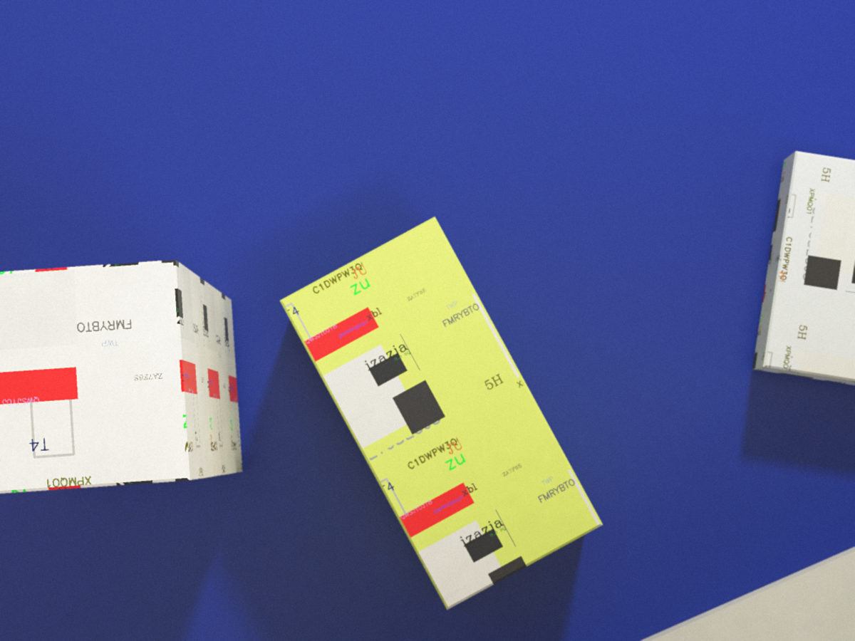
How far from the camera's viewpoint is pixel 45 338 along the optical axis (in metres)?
0.708

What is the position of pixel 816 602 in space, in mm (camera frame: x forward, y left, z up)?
(892, -147, -106)

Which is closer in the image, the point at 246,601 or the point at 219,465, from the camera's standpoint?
the point at 219,465

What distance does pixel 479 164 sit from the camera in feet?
3.001

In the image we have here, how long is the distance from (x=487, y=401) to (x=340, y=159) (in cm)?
13.4

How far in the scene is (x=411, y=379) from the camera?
0.833 m

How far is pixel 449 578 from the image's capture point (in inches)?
32.66

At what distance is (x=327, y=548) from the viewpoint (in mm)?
907

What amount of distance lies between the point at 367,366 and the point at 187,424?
0.441 feet

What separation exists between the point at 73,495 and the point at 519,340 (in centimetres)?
18.1

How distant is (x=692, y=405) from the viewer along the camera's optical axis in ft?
2.985

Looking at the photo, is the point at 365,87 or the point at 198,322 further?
the point at 365,87

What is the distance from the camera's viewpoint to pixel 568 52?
917mm

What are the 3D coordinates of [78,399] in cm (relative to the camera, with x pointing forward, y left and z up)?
(70.7, 10.5, -2.4)

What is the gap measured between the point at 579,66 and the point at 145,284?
26.7 cm

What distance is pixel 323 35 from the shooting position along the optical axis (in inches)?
36.11

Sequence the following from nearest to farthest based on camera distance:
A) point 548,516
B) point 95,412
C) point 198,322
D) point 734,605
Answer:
point 95,412 → point 198,322 → point 548,516 → point 734,605
